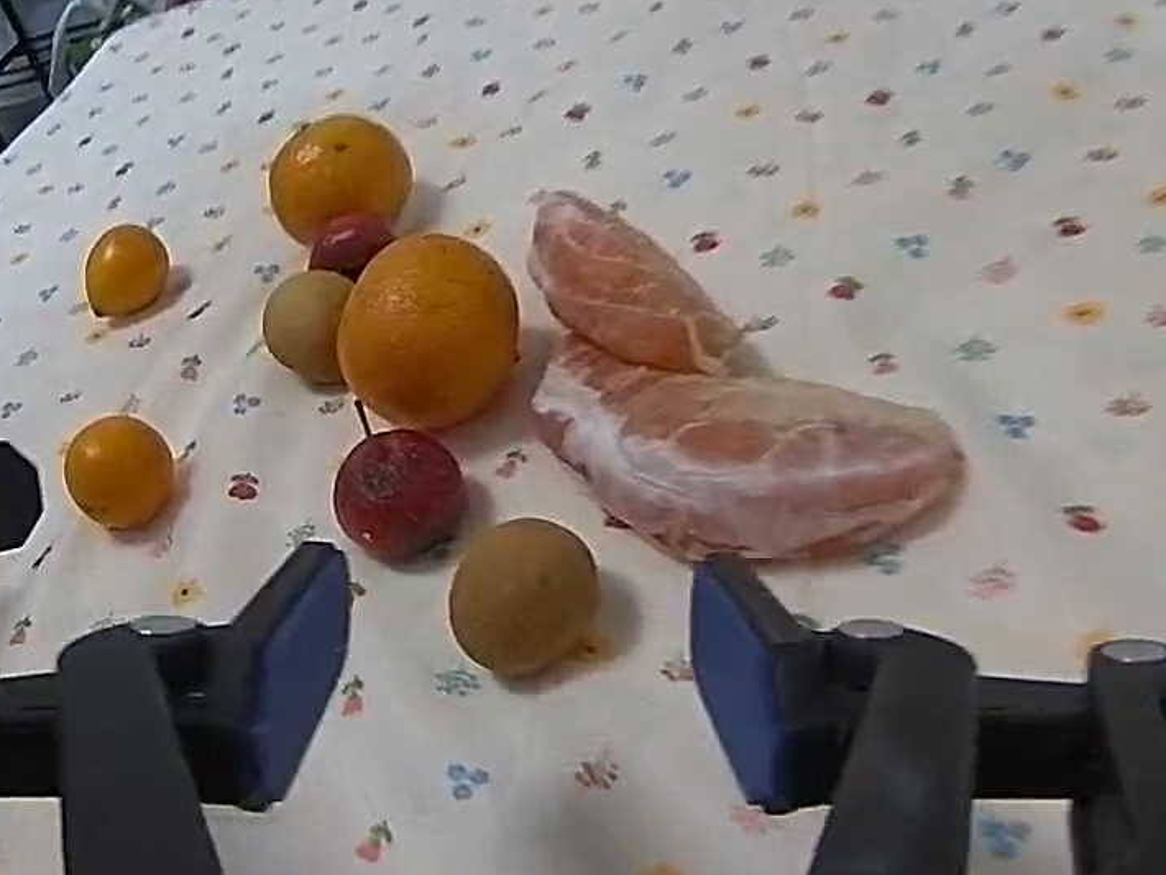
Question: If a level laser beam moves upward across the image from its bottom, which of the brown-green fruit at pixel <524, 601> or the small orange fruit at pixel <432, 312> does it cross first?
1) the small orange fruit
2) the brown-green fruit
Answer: 2) the brown-green fruit

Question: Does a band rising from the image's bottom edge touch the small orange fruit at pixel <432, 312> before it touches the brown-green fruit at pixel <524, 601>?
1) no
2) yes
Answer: 1) no

